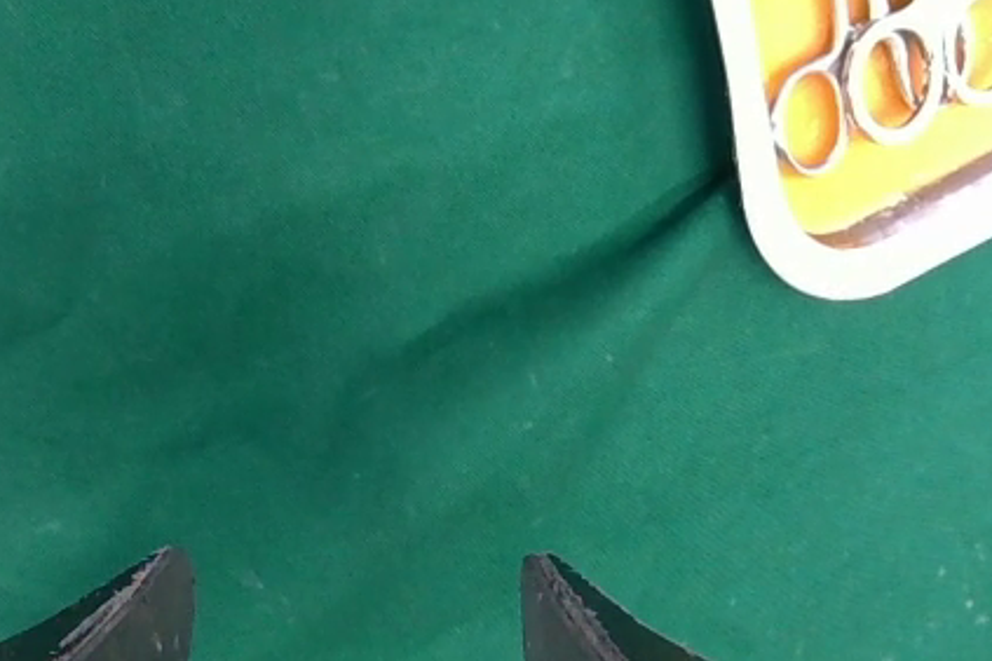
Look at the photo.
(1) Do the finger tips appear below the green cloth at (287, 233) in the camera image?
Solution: Yes.
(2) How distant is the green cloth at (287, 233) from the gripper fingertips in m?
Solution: About 0.079 m.
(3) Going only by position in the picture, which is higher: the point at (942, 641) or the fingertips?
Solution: The fingertips.
